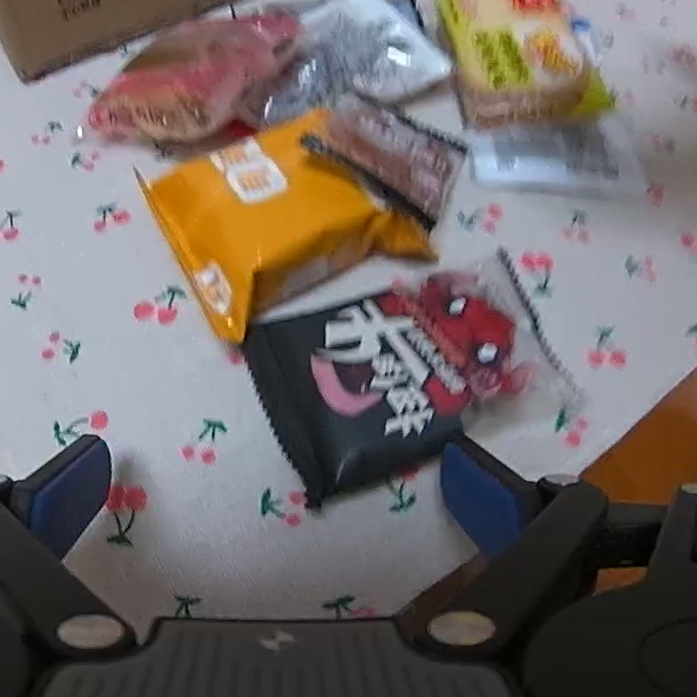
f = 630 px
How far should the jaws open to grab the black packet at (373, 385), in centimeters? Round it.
Width-wise, the black packet at (373, 385) comes in at 5 centimeters.

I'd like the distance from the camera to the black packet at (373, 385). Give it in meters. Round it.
The distance between the lens and the black packet at (373, 385) is 0.16 meters.

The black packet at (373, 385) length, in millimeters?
From one end to the other, the black packet at (373, 385) is roughly 74 millimeters.

